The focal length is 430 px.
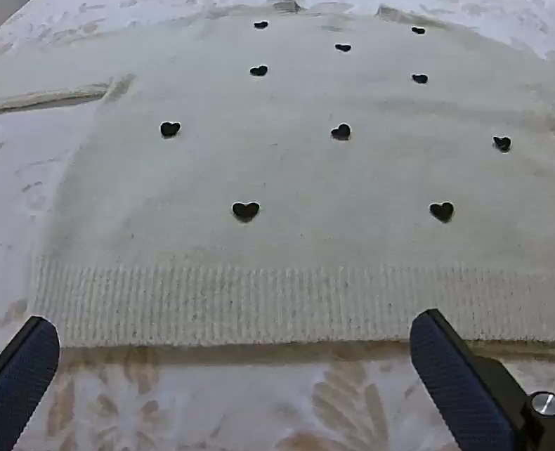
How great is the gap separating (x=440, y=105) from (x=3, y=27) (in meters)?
0.724

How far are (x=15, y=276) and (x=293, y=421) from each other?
0.718ft

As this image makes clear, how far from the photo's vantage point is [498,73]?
47.5 cm

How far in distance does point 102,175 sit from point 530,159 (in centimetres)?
39.1

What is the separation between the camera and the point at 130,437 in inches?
8.40

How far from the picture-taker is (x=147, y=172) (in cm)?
34.7

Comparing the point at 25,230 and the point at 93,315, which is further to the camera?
the point at 25,230

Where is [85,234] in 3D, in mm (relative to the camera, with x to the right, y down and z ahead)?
(-143, 9, 302)

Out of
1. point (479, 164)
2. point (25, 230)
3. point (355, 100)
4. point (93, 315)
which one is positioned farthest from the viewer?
point (355, 100)

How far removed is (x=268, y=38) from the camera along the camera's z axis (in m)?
0.520

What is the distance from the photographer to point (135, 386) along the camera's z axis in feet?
0.764

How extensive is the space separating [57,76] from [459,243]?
0.484 metres

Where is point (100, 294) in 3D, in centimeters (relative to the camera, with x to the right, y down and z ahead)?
(-11.6, 4.7, 26.8)

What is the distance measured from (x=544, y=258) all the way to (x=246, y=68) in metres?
0.359

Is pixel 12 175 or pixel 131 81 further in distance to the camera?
pixel 131 81

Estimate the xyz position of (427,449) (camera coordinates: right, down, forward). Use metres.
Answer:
(0.088, 0.129, 0.215)

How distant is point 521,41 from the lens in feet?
1.881

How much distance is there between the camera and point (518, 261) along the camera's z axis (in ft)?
0.942

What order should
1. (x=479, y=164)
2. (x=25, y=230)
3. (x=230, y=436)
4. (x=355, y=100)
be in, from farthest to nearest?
(x=355, y=100) > (x=479, y=164) > (x=25, y=230) > (x=230, y=436)

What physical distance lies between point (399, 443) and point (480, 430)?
167 millimetres

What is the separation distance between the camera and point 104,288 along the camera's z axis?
0.272 m

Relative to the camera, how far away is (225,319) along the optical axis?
26.5cm

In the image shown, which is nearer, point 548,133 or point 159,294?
point 159,294
